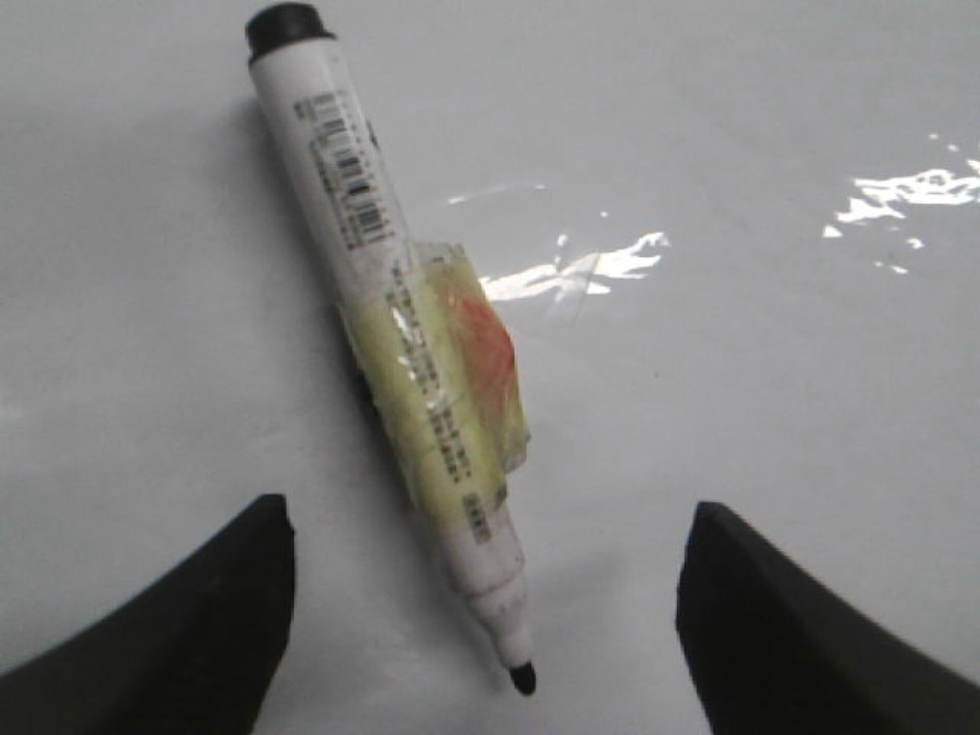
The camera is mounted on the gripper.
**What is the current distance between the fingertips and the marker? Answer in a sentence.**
It measures 4.1 cm.

